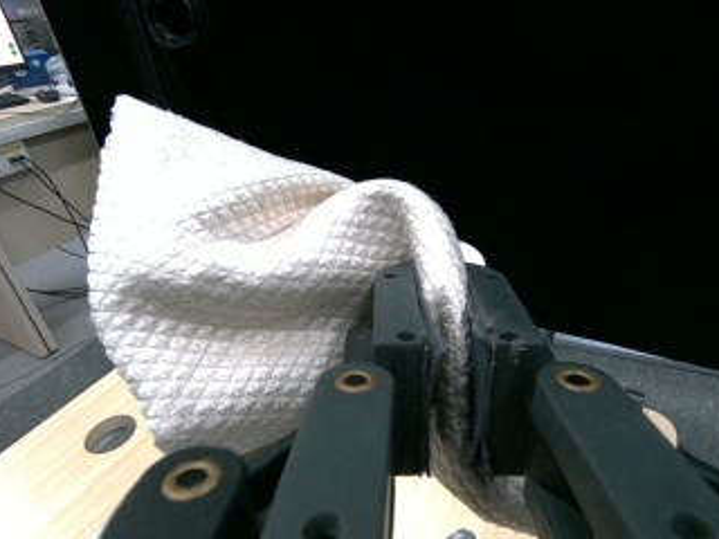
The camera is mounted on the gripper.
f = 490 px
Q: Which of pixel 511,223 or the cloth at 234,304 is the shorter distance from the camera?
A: the cloth at 234,304
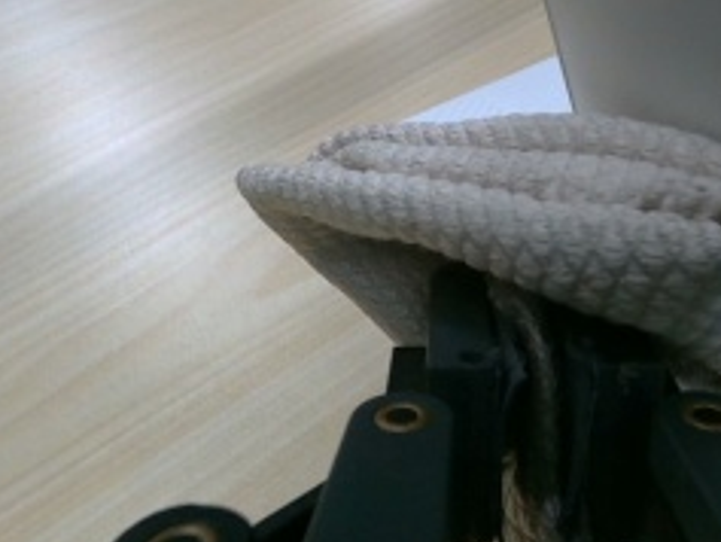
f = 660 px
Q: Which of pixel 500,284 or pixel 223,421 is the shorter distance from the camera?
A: pixel 500,284
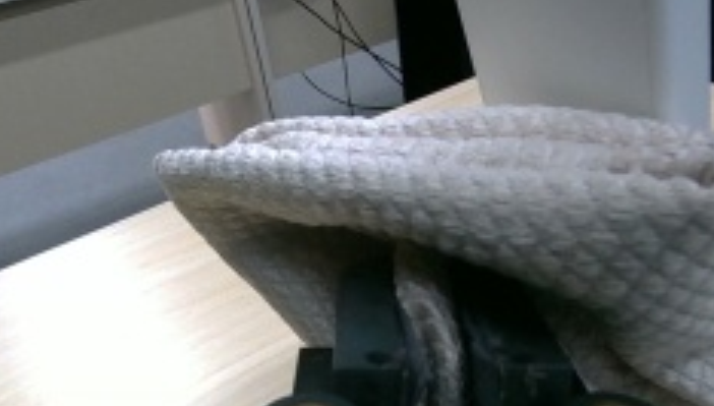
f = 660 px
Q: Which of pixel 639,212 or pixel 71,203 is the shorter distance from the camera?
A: pixel 639,212
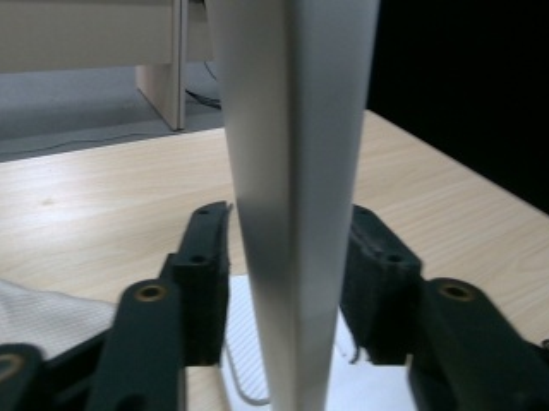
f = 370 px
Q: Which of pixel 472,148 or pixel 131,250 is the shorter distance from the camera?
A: pixel 131,250
